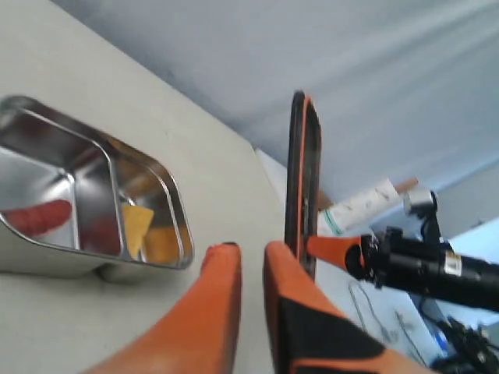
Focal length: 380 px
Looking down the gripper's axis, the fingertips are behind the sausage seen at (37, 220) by 7.6in.
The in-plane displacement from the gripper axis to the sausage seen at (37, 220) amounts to 7.2in to the left and 3.3in down.
